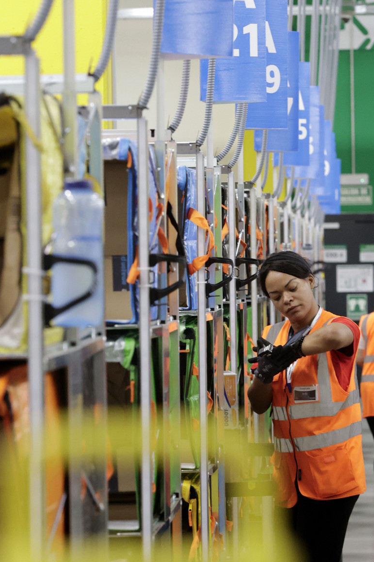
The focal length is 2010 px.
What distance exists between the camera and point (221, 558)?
360 inches

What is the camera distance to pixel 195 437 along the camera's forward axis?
803 cm

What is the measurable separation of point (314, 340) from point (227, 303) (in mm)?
2549

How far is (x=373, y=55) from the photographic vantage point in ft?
116

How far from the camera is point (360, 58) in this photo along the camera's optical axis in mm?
35569

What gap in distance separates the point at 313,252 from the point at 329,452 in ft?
59.2

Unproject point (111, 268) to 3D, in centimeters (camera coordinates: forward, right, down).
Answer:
(638, -24, -4)

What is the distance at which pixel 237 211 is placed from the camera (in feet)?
36.0

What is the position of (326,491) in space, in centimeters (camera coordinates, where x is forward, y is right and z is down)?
(827, 57, 87)

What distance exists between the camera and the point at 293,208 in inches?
970

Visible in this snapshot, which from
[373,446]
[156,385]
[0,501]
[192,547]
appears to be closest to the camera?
[0,501]

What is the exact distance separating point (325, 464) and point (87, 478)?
3.60m

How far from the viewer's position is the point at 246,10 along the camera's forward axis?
9203 mm

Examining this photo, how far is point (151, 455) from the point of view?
6.08 m

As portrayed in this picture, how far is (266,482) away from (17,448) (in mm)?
5670

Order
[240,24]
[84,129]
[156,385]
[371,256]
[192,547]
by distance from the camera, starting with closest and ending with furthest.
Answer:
[84,129] → [156,385] → [192,547] → [240,24] → [371,256]

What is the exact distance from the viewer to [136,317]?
6.32 meters

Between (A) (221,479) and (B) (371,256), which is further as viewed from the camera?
(B) (371,256)

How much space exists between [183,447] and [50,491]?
3976 millimetres

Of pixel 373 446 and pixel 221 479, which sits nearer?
pixel 221 479

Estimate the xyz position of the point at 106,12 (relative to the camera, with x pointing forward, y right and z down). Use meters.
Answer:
(8.31, -0.33, -1.11)

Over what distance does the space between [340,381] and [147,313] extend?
2.76m

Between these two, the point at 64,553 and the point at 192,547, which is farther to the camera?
the point at 192,547
